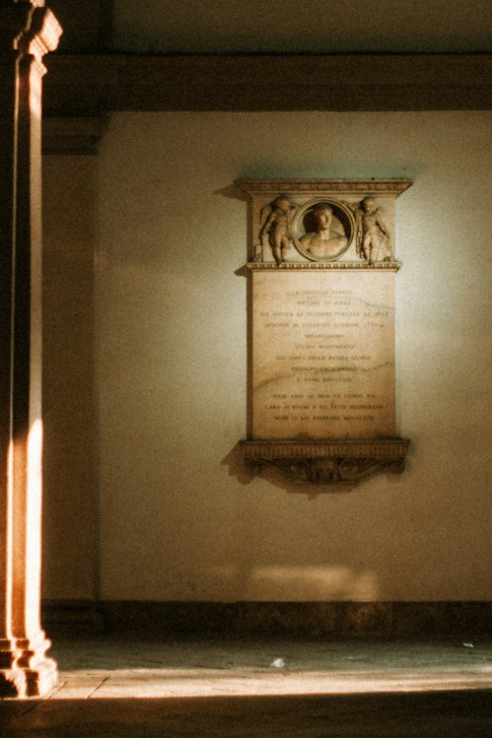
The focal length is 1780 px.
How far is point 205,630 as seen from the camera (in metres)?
14.6

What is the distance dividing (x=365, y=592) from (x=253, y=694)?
13.5ft

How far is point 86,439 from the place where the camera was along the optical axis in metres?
14.6

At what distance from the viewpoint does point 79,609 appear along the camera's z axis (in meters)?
14.5

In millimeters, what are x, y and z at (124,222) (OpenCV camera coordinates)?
(-1016, -1219, 14855)

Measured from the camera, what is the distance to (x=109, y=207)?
14.9m

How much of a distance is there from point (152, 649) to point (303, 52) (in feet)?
16.7

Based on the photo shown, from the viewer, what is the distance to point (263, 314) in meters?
14.8

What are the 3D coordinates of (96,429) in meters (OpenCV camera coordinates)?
(-1.22, 0.50, 14.75)

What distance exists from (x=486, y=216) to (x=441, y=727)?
643cm

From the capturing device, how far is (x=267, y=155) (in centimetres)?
1487

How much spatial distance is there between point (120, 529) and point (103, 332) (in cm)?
162

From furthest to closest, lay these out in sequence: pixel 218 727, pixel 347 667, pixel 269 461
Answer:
pixel 269 461 > pixel 347 667 > pixel 218 727

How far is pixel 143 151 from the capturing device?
48.8ft

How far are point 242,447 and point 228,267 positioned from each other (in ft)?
4.91

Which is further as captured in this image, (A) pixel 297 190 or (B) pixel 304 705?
(A) pixel 297 190

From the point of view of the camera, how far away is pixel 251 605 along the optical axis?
14.7 m

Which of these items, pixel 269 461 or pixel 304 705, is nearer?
pixel 304 705

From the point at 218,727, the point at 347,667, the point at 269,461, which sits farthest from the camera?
the point at 269,461

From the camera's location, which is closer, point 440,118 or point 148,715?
point 148,715

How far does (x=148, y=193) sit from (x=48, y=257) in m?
1.00

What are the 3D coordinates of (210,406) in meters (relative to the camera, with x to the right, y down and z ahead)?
(-0.29, 0.31, 14.79)

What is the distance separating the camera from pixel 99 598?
14.7 metres
